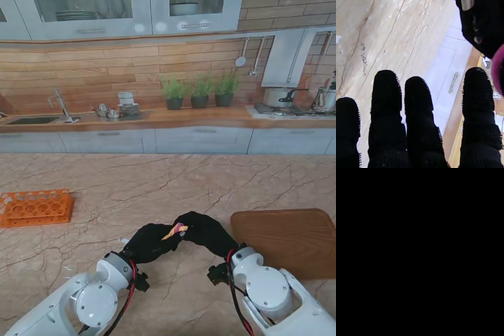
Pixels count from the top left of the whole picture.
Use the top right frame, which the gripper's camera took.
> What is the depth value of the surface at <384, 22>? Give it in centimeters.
22.8 centimeters
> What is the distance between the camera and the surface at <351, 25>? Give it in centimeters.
17.2 centimeters
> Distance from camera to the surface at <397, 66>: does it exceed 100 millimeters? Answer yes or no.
Yes
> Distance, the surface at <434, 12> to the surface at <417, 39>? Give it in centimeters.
9.3 centimeters
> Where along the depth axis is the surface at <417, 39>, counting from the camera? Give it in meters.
0.384 meters
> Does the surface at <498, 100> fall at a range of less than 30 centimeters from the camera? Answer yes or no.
No
